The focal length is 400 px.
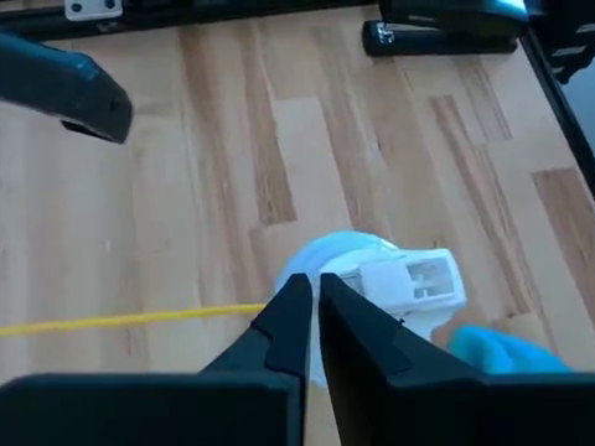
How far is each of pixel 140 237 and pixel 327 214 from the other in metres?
0.157

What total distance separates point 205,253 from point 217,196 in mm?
51

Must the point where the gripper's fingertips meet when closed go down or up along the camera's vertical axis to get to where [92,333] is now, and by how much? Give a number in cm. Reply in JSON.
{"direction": "down", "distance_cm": 6.4}

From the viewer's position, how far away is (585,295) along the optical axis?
345 millimetres

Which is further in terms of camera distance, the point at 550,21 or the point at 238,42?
the point at 550,21

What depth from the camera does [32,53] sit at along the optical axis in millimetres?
123

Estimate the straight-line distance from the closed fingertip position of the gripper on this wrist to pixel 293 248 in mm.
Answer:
223

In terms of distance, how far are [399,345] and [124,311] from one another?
0.283m

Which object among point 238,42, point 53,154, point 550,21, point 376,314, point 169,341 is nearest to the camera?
point 376,314

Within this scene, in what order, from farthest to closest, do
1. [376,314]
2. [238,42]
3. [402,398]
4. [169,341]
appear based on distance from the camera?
1. [238,42]
2. [169,341]
3. [376,314]
4. [402,398]

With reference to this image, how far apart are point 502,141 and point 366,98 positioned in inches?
5.30

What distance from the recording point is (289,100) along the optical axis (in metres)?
0.377

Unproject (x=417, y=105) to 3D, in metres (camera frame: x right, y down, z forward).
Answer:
(0.114, -0.112, 0.389)

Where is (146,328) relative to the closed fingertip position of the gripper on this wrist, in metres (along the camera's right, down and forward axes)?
(-0.120, 0.061, 0.190)

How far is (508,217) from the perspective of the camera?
1.187ft

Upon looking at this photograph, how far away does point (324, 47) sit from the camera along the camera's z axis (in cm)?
40.0

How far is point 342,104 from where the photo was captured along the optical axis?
382mm

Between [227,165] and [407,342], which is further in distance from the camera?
[227,165]

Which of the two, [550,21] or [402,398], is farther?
[550,21]

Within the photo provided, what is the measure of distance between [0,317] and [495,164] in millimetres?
435

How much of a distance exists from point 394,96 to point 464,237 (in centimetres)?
14.8

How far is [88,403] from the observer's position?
3.3cm

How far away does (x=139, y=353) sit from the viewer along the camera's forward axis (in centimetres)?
29.4

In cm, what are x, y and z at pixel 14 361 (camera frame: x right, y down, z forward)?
(-20.9, 10.2, 28.3)

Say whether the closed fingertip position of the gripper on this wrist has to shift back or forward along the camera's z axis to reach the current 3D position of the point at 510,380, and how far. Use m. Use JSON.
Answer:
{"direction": "back", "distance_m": 0.073}

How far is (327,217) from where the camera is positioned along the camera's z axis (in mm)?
345

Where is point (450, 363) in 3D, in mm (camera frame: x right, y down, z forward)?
(24, 22, 63)
